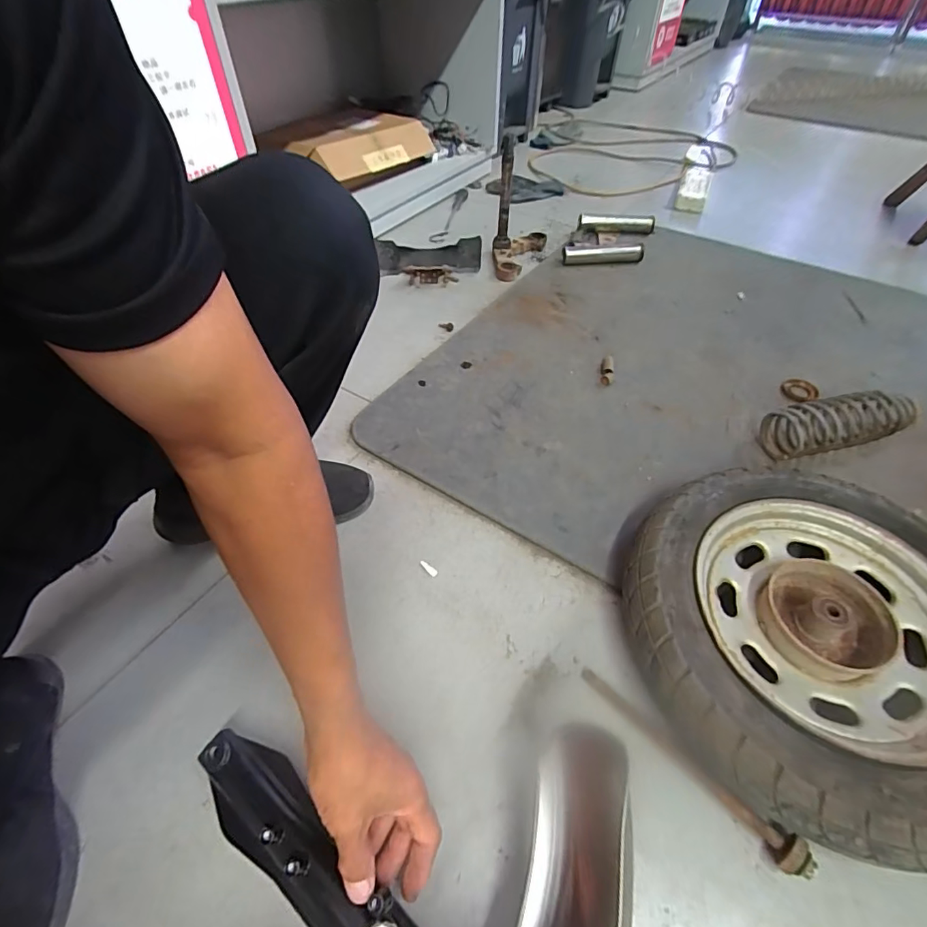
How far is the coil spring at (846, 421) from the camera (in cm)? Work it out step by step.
Opposite edges: (756, 439), (917, 407)
Physical size ≈ 24.7 cm
Size in the image = √((917 − 756)² + (439 − 407)²) = 164 px
Focal length ≈ 490 px
Depth = focal length × physical size / size in the image = 490 × 24.7 / 164 = 73.8 cm
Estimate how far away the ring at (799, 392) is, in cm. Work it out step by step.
Opposite edges: (779, 390), (819, 390)
Physical size ≈ 6.6 cm
Size in the image = 819 − 779 = 40 px
Depth = focal length × physical size / size in the image = 490 × 6.6 / 40 = 80.8 cm
